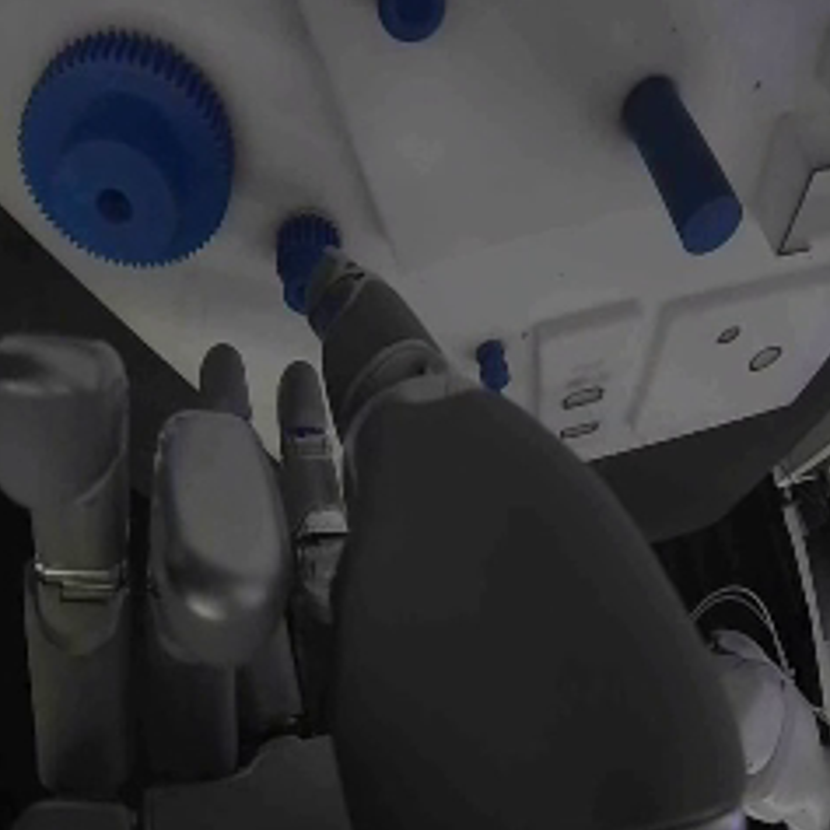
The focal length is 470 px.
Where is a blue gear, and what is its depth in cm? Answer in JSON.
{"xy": [127, 141], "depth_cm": 9.5}
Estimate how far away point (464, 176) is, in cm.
12.4
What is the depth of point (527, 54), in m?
0.094
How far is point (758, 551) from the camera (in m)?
1.182
